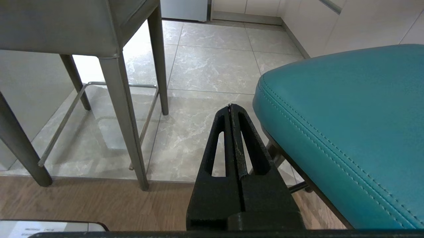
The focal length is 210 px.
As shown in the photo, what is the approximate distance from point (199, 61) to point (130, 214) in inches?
43.26

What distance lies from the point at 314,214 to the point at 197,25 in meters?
1.793

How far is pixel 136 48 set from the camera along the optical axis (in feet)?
5.100

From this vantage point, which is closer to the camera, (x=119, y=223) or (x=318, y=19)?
(x=119, y=223)

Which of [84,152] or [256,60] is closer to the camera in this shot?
[84,152]

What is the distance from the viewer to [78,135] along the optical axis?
922mm

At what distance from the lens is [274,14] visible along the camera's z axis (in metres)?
2.127

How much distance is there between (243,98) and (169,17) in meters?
1.290

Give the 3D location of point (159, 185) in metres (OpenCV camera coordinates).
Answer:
(-0.204, 0.247, 0.808)

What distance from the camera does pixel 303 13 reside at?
1.565 m

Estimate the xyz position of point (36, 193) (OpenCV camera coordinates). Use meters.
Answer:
(-0.605, 0.253, 0.725)

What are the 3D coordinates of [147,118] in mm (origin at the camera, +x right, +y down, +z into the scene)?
(-320, -7, 1036)

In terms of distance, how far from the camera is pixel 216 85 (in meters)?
1.322

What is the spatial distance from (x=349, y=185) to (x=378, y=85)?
0.531ft

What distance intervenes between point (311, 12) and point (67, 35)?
4.984ft

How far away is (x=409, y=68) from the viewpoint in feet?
1.045

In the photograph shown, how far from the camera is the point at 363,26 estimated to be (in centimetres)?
96.6

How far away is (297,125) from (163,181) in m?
0.694

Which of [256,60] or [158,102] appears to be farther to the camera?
[256,60]

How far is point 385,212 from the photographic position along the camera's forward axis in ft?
0.555

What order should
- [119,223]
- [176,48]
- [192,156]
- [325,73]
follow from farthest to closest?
1. [176,48]
2. [192,156]
3. [119,223]
4. [325,73]

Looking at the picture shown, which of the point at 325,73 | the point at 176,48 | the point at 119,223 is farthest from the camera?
the point at 176,48

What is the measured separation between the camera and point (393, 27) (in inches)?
32.29
